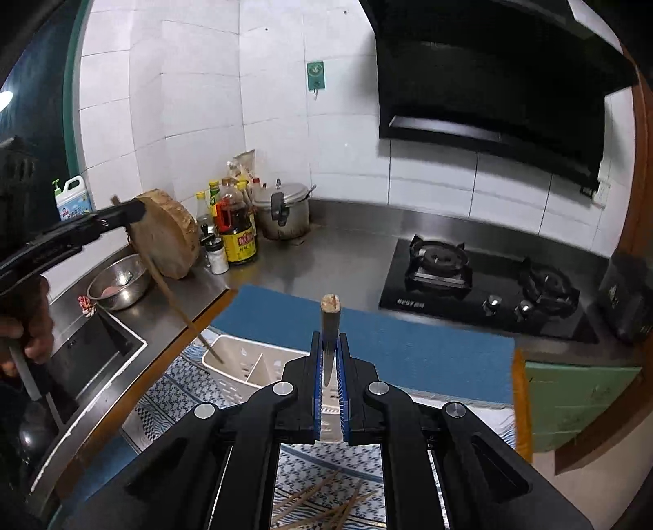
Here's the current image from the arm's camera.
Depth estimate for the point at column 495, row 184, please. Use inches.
29 inches
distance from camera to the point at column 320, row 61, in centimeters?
70 centimeters
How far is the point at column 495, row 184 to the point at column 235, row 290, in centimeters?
96 centimeters
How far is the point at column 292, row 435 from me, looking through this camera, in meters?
0.07 meters
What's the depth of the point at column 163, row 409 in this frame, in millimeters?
353 millimeters
